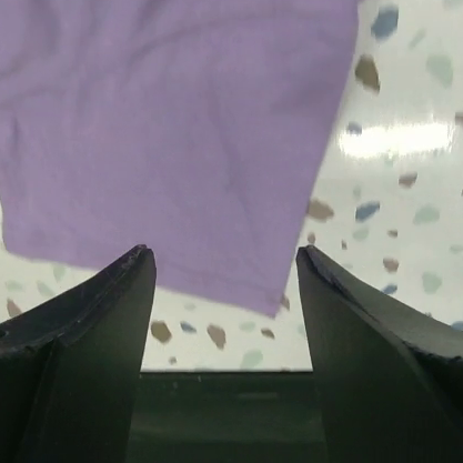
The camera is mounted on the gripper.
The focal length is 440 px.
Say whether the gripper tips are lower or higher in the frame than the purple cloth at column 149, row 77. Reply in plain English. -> In the frame, the gripper tips appear lower than the purple cloth at column 149, row 77.
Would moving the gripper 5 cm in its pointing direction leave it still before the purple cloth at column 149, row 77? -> Yes
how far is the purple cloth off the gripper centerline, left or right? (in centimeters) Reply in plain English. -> From here, 4.4 cm left.
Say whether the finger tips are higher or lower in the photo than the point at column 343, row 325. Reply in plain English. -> In the photo, the finger tips appear higher than the point at column 343, row 325.
